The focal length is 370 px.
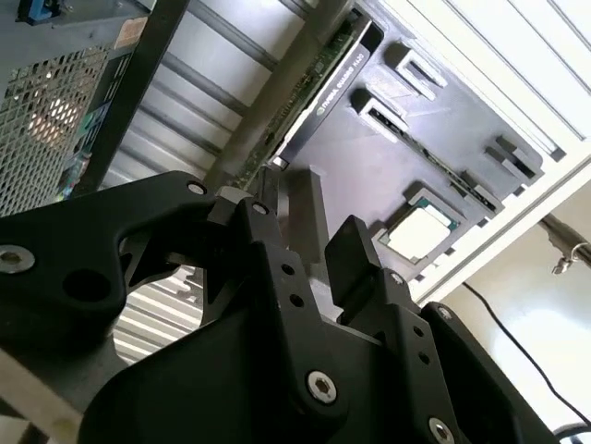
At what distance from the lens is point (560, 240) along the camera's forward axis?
47.2 cm

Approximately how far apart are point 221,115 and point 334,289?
183mm

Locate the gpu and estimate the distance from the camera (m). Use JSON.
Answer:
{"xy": [319, 78], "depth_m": 0.189}

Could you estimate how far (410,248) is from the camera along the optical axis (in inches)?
12.42

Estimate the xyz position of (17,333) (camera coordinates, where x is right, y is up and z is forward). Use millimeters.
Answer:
(-45, -18, 58)

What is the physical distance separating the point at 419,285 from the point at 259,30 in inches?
10.74

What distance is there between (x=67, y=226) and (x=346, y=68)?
6.04 inches

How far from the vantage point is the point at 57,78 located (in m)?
0.151

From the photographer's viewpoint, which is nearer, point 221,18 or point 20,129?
point 20,129

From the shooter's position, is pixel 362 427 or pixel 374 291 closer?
pixel 362 427

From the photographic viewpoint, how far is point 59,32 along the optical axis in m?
0.131

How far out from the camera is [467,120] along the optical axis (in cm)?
27.2

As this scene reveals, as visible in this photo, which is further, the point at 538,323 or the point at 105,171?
the point at 538,323

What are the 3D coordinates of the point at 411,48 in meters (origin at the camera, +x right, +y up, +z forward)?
(0.073, 0.107, 0.225)

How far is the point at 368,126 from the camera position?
27.3cm

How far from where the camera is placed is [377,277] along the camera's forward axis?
0.391 feet

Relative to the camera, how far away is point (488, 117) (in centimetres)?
27.1

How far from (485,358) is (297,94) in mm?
167
